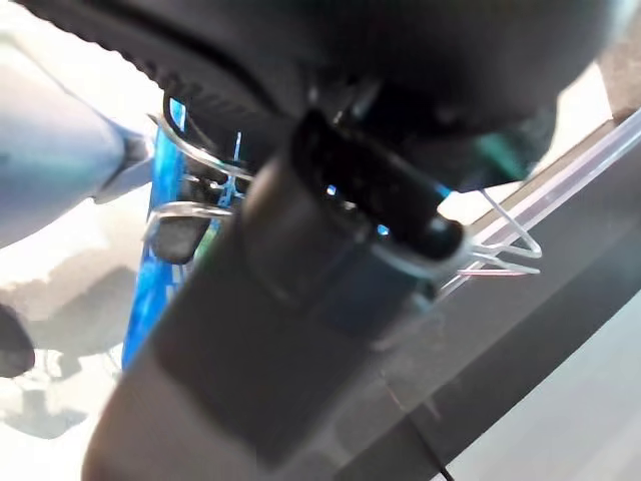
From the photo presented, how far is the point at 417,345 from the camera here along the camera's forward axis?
0.432m

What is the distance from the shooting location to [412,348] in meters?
0.430

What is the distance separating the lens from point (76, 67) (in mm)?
374

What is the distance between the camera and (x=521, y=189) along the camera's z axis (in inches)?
22.87

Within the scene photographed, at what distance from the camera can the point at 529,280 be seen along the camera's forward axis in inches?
18.28

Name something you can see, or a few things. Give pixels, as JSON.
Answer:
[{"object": "wire handles", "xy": [497, 242]}, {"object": "basket", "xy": [164, 190]}]
